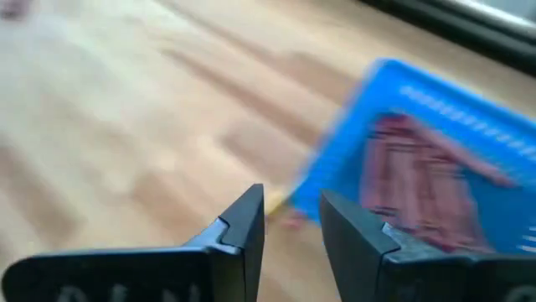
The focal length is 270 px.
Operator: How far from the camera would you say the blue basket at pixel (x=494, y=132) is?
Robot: ~16.4 cm
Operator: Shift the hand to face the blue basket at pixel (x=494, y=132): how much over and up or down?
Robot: 12.4 cm to the right, then 0.8 cm up
